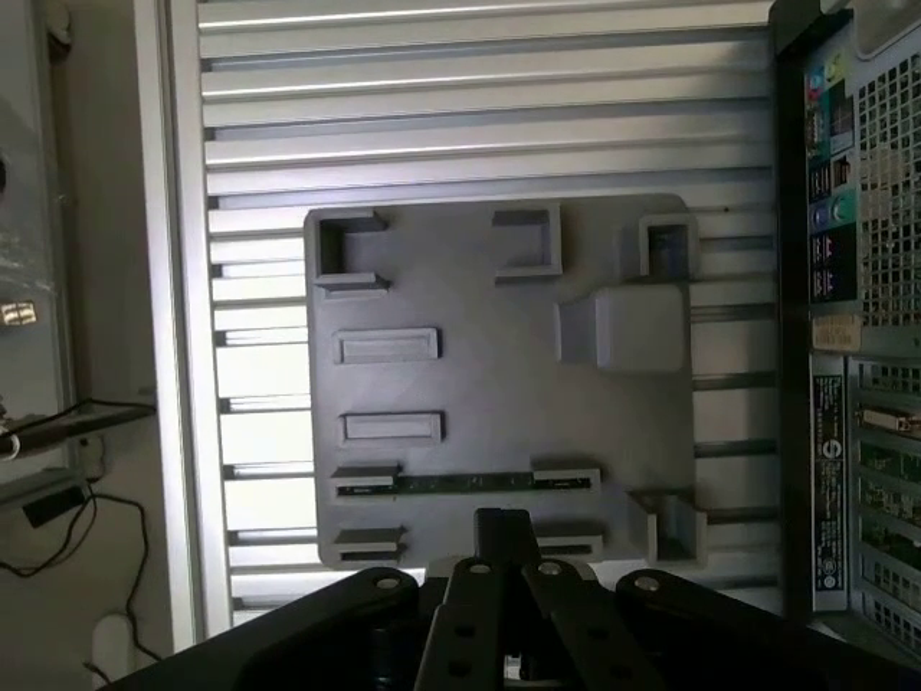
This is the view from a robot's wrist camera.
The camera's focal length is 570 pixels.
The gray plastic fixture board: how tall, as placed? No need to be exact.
6 inches

